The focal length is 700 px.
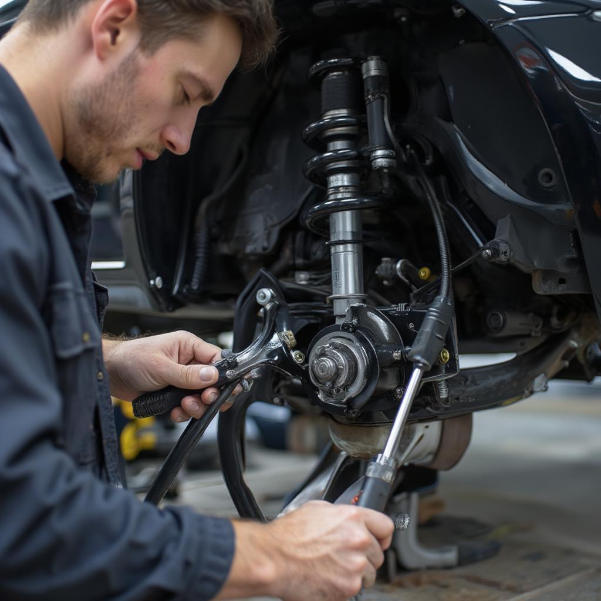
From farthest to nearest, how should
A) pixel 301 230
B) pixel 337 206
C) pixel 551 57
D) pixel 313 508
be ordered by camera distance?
pixel 301 230 → pixel 337 206 → pixel 551 57 → pixel 313 508

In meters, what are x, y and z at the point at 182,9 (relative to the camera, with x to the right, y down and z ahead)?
(-0.18, -0.43, 1.04)

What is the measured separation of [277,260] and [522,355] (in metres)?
0.68

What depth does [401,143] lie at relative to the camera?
1.53m

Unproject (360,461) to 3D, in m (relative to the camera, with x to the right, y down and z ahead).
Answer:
(0.16, 0.42, 1.83)

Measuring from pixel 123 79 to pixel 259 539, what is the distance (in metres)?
0.67

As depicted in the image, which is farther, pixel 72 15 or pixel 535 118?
pixel 535 118

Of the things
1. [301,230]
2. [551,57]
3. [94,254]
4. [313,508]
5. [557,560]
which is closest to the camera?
[313,508]

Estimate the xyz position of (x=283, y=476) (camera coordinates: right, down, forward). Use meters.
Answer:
(-0.08, 0.86, 3.45)

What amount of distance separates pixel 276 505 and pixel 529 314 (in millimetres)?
1631

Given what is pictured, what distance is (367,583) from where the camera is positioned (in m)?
0.99

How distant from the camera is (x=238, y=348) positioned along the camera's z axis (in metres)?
1.58

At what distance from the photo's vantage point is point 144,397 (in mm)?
1427

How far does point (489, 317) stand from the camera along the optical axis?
165 cm

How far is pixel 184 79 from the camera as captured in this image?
1082 mm

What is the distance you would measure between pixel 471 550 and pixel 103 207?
191 cm

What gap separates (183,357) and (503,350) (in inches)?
33.4

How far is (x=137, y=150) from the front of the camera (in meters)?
1.13

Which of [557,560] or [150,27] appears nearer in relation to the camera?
[150,27]

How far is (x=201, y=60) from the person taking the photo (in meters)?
1.09

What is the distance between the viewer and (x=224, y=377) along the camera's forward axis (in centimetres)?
141

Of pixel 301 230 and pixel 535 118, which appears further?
pixel 301 230

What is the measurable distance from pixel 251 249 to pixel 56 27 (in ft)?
2.93
